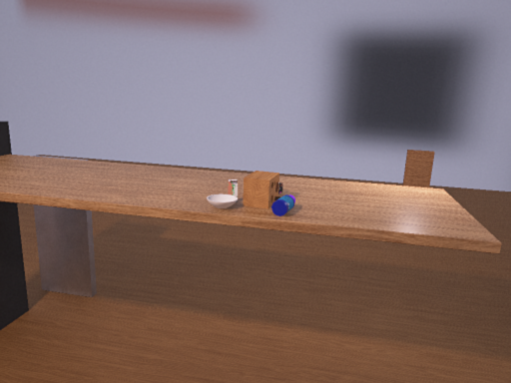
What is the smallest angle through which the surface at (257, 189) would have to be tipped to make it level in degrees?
90 degrees
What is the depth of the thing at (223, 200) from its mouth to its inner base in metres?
0.020 m
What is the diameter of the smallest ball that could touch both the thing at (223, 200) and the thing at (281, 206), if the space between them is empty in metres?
0.109 m
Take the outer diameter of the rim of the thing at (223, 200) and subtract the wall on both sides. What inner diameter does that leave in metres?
0.084 m
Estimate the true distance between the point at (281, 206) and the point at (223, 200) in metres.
0.197 m
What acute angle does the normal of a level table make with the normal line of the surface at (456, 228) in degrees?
0 degrees
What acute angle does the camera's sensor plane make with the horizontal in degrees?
76 degrees
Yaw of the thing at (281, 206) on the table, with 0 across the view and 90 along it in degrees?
67 degrees
